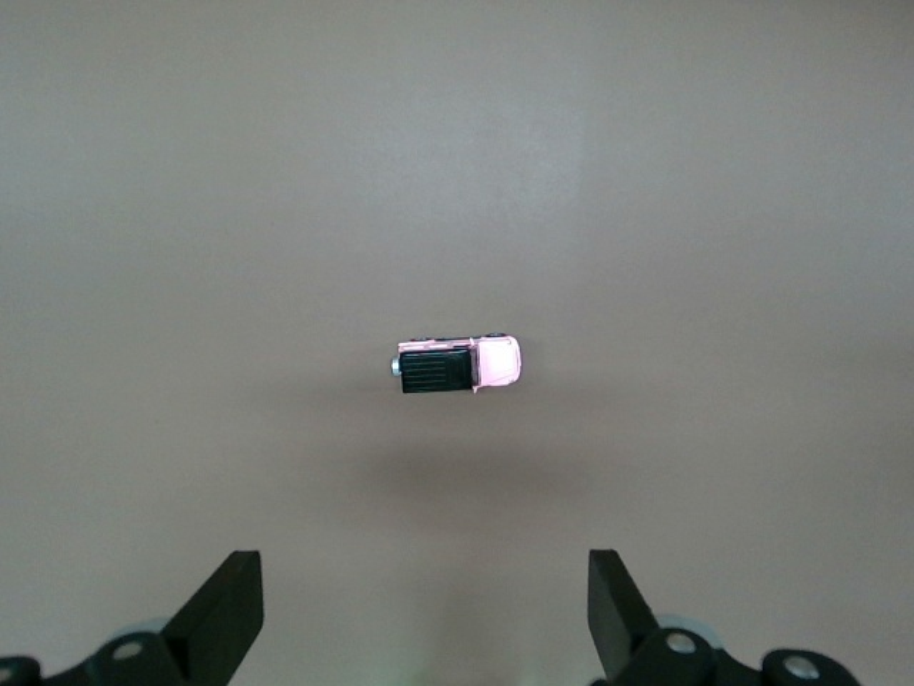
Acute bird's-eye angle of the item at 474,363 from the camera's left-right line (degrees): 2
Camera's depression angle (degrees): 81
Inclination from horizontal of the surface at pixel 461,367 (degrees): 8
